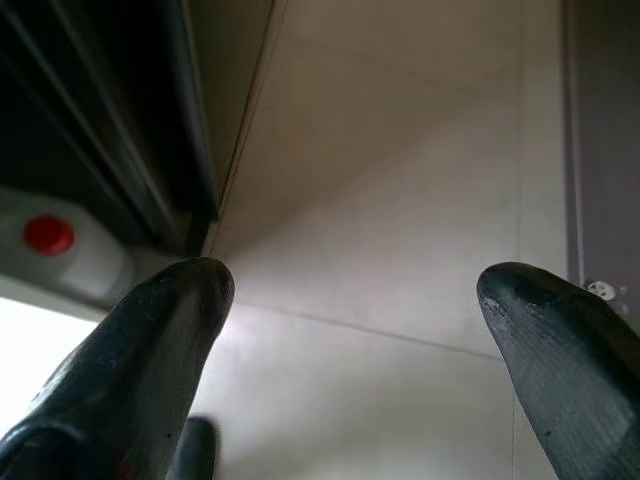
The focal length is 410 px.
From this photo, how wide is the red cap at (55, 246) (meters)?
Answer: 0.055
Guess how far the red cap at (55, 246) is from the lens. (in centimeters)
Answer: 44.9
